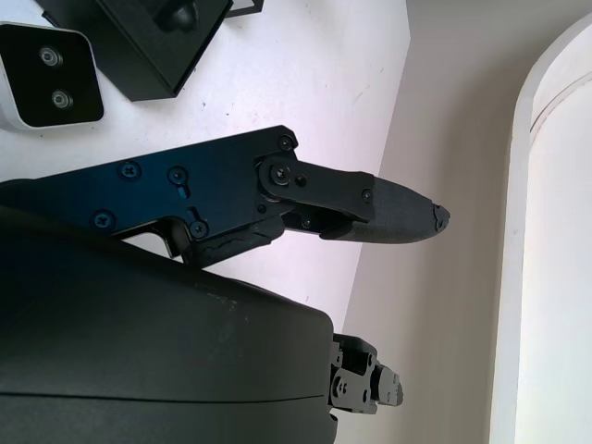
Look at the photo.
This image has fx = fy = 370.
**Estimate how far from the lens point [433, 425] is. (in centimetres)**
63.8

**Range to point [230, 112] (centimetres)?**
31.9

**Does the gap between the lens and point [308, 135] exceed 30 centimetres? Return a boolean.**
True

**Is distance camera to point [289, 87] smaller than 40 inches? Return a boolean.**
True

